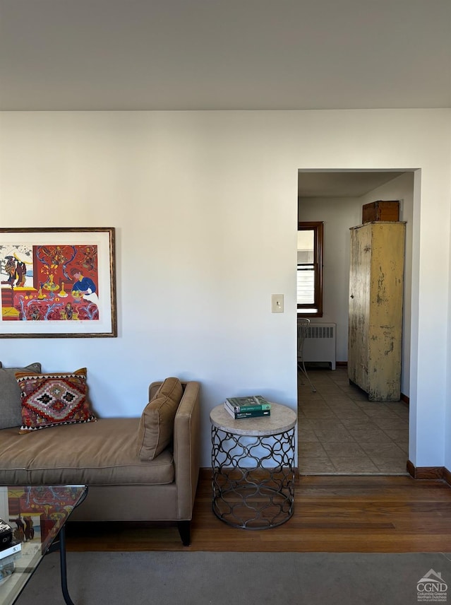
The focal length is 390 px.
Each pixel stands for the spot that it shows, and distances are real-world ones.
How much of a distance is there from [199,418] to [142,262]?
1142 mm

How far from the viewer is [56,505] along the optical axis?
1.63 m

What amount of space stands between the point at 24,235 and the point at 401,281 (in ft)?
12.3

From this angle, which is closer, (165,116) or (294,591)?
(294,591)

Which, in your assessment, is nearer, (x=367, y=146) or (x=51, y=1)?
(x=51, y=1)

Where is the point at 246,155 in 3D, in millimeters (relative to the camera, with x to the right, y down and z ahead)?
(147, -1016, 2684)

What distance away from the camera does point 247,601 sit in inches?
67.5

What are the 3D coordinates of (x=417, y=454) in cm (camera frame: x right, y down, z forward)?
(135, 107, 273)

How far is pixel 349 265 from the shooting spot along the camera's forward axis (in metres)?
5.46

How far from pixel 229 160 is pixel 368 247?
232 cm

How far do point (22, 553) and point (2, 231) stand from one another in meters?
2.08

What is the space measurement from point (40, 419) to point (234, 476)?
1.37 metres

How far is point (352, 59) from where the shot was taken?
2014 mm

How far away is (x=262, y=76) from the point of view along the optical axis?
2.20 meters

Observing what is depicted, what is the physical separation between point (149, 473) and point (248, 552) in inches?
25.6

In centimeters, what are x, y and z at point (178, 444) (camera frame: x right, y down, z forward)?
(-25, 75, 204)

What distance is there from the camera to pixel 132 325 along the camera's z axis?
108 inches

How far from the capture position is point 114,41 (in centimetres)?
185

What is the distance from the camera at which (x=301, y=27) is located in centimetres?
175

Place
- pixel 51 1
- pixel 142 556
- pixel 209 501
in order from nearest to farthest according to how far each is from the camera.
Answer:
pixel 51 1 < pixel 142 556 < pixel 209 501

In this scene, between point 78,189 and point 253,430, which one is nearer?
point 253,430

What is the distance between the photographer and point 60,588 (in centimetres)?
179

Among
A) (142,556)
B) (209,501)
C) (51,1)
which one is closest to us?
(51,1)
